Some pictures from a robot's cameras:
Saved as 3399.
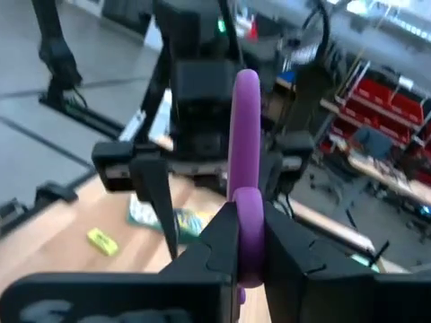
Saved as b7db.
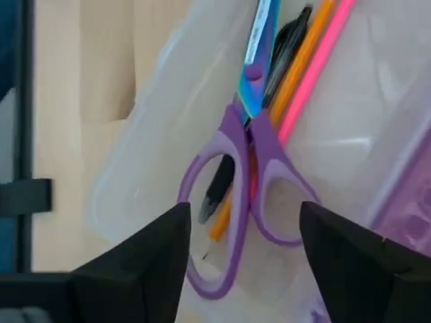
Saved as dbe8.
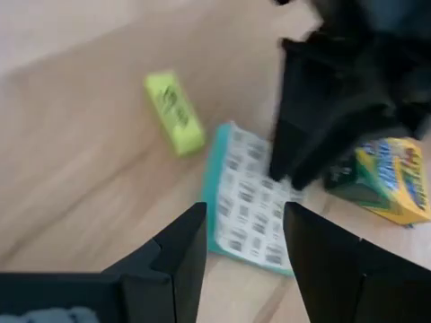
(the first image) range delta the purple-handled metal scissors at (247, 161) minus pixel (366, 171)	-216.9 cm
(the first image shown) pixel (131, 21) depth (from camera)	498.1 cm
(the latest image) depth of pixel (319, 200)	21.4 cm
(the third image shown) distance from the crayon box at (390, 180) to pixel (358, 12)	14.6 cm
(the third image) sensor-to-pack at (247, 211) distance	17.7 cm
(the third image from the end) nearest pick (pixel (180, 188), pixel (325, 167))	pixel (180, 188)
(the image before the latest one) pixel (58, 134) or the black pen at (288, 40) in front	the black pen at (288, 40)
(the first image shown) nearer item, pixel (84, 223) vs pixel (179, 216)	pixel (84, 223)
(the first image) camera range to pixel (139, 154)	23.9 cm
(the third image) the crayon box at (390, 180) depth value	22.2 cm
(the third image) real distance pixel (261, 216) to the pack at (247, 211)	1.1 cm
